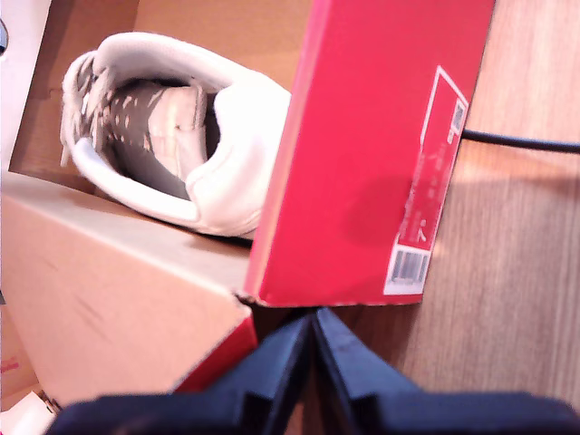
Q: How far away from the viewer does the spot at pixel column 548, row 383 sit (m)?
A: 0.156 m
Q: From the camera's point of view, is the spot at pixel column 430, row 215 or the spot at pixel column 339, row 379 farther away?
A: the spot at pixel column 430, row 215
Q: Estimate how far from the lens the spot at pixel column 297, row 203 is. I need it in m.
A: 0.102 m
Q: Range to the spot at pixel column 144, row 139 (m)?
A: 0.196 m
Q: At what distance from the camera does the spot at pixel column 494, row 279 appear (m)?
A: 0.174 m
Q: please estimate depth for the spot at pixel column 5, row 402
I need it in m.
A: 0.328 m
